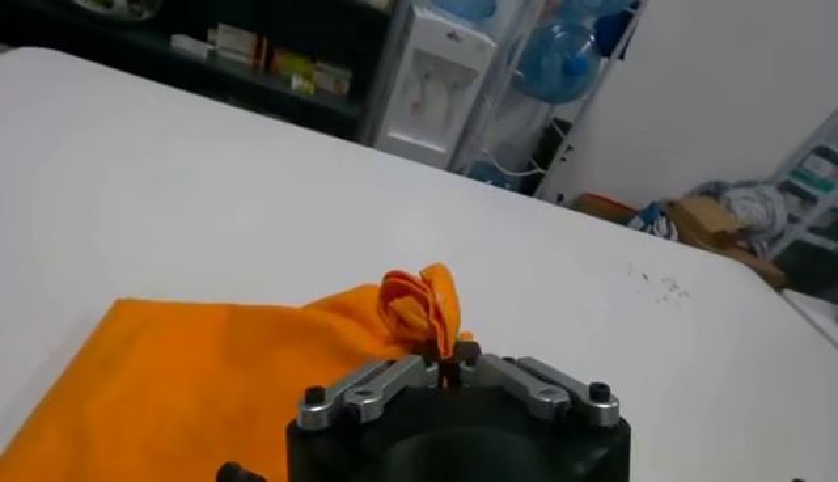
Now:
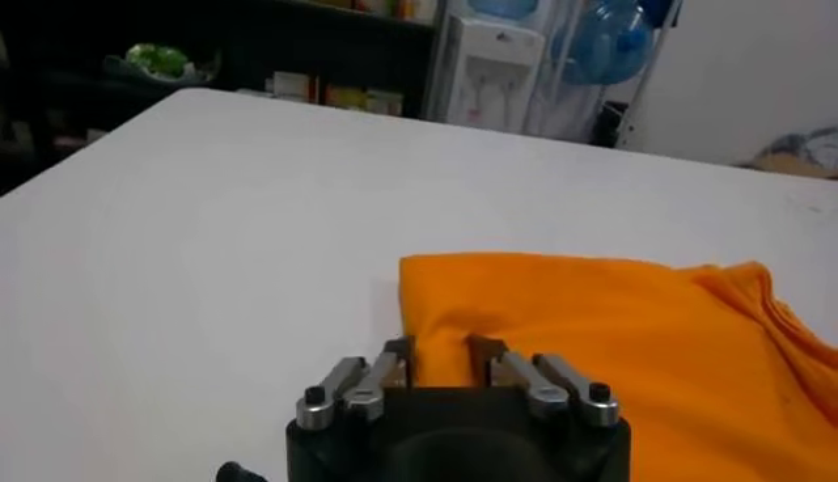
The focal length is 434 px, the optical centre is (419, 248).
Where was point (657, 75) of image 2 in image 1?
[606, 101]
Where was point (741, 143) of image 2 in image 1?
[673, 180]
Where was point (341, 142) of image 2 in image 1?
[178, 140]
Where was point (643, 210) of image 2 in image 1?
[465, 259]
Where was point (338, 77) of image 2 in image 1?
[289, 42]
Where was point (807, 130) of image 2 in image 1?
[732, 179]
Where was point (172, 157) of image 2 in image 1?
out of view
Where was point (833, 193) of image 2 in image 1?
[679, 260]
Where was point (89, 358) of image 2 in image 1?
out of view
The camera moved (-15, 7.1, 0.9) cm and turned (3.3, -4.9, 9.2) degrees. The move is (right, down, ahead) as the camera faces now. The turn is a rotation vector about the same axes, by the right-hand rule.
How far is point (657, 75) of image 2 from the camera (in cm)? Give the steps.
Same point in image 1: (606, 101)
Lens distortion: small
Without the rotation = (606, 101) rotated by (-3.3, 4.9, -9.2) degrees = (622, 92)
Shift in x = 622 - 657 = -35 px
Pixels from centre = 622 - 419 = 203 px
Depth = (focal length * move right - pixels from centre * move ahead) / shift = (434 * (-15) - 203 * 0.9) / (-35) = (-6510 - 182.7) / (-35) = -6692.7 / (-35) = 191.2 cm
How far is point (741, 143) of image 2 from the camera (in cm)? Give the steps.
Same point in image 1: (673, 180)
Lens distortion: small
Without the rotation = (673, 180) rotated by (-3.3, 4.9, -9.2) degrees = (709, 158)
Shift in x = 709 - 741 = -32 px
Pixels from centre = 709 - 419 = 290 px
Depth = (focal length * move right - pixels from centre * move ahead) / shift = (434 * (-15) - 290 * 0.9) / (-32) = (-6510 - 261) / (-32) = -6771 / (-32) = 211.6 cm
